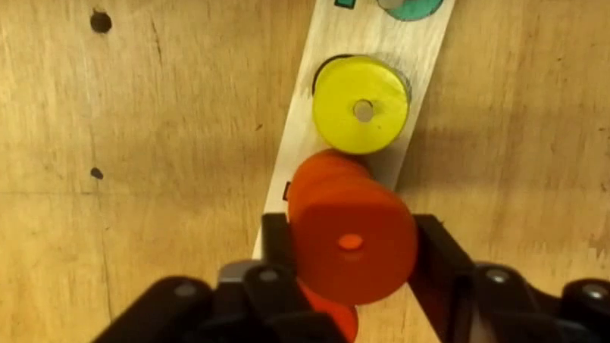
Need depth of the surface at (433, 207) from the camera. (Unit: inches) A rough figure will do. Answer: 10 in.
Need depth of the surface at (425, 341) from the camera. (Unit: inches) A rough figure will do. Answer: 11 in.
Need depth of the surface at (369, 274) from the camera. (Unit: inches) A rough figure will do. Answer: 6 in.
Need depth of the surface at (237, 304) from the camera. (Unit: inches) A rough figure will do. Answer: 5 in.
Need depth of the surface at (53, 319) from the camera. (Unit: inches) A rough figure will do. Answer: 11 in.
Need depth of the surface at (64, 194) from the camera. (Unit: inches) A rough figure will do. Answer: 10 in.
